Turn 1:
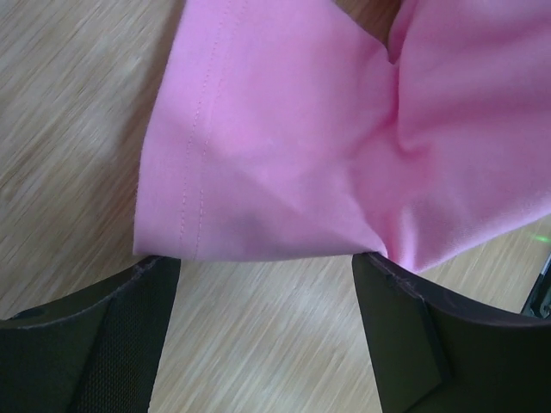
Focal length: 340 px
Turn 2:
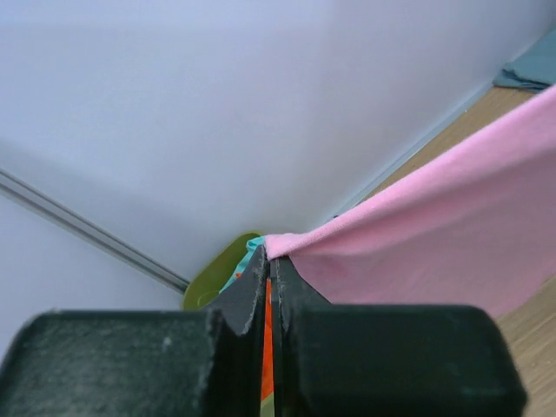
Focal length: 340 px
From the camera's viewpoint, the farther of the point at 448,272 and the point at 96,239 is the point at 96,239.
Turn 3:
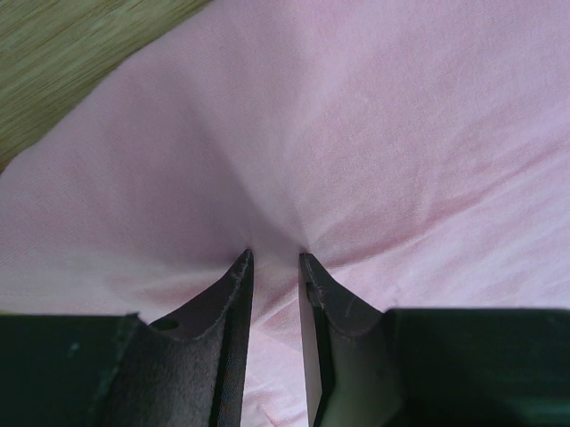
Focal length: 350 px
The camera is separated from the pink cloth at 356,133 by 13cm.
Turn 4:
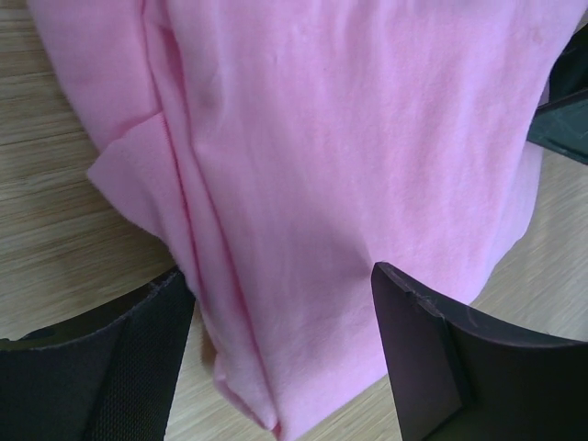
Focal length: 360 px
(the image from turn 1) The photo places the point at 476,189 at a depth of 14cm.
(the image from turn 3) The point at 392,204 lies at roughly 14cm from the camera.
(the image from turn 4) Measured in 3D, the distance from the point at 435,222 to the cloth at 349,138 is 7cm.
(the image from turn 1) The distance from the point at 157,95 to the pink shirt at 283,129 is 6cm.
